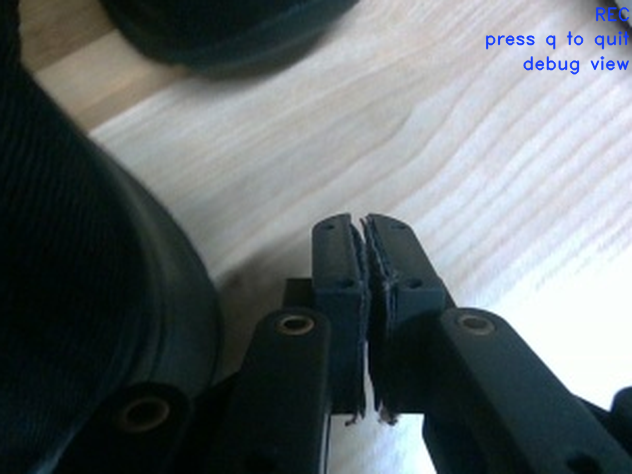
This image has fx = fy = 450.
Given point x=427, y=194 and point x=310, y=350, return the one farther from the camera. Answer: Point x=427, y=194 is further.
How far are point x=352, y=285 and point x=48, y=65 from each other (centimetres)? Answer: roughly 13.3 centimetres
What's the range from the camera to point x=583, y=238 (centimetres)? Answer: 13.8 centimetres.
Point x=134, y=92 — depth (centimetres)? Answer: 14.7 centimetres from the camera.
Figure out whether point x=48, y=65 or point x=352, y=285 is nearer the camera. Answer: Point x=352, y=285 is closer.
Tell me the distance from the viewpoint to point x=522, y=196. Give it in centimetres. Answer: About 14.2 centimetres.
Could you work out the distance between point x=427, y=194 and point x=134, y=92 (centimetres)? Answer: Straight line: 10.0 centimetres.
